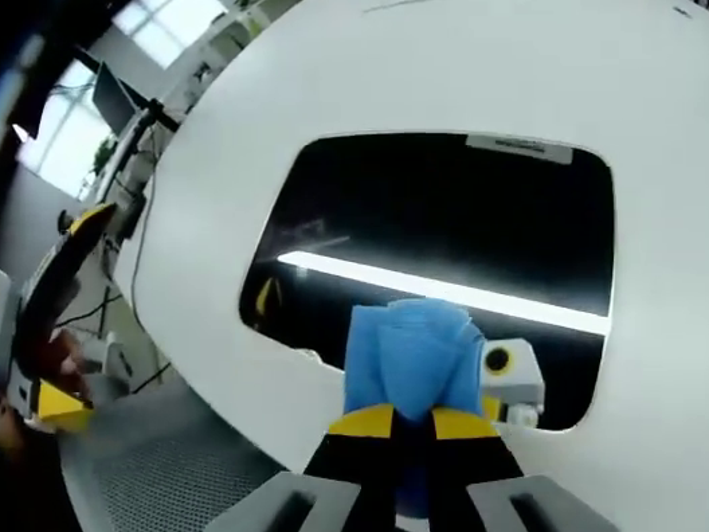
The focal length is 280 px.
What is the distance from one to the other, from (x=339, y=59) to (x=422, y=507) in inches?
16.16

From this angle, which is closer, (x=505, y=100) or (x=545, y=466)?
(x=545, y=466)

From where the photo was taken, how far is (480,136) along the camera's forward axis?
154mm

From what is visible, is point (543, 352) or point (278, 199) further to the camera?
point (278, 199)

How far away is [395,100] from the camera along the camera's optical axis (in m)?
0.206

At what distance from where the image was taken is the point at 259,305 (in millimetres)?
191

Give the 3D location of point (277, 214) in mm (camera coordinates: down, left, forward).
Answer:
(-40, 61, 213)

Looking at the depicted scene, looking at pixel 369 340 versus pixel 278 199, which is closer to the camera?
pixel 369 340

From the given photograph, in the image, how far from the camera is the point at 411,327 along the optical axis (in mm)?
102

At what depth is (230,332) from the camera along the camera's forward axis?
0.677ft

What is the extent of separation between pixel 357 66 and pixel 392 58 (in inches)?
1.62

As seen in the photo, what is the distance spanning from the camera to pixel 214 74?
3.356 metres

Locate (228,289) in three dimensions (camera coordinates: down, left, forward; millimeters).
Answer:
(18, 106, 222)

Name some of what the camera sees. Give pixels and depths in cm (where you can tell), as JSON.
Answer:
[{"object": "mirror", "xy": [450, 220]}, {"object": "cloth", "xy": [408, 355], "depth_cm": 9.9}]

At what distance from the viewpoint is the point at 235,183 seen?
0.275 m

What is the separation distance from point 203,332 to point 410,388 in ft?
0.669

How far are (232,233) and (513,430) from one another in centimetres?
25.7

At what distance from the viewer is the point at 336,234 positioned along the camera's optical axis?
178 mm
